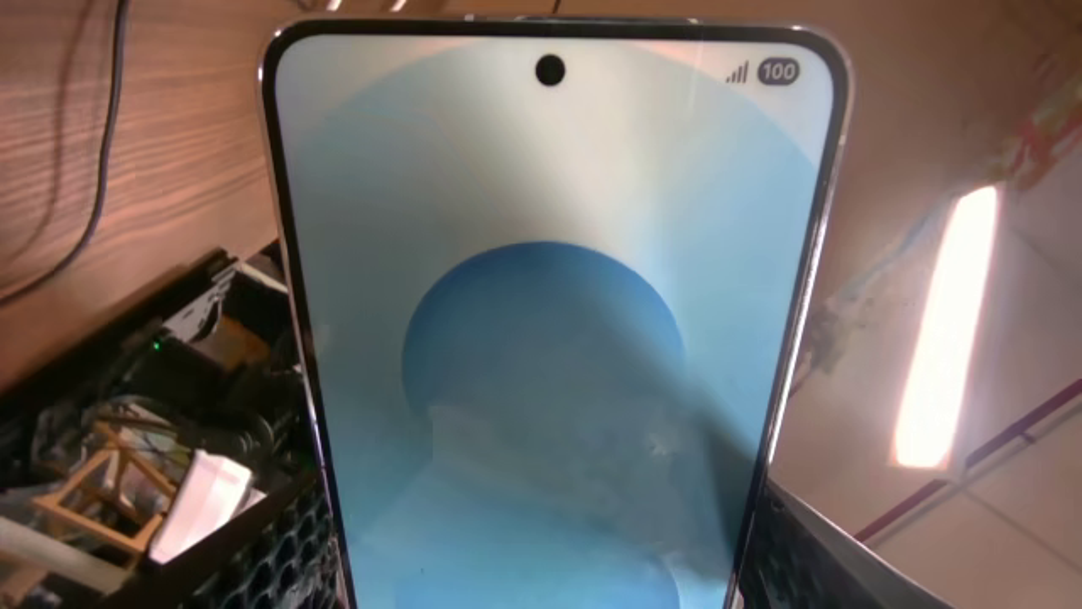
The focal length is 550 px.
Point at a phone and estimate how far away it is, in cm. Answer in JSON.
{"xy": [553, 176], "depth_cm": 6.8}
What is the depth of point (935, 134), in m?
0.75
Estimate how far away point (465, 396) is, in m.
0.08
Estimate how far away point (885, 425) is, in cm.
208.0
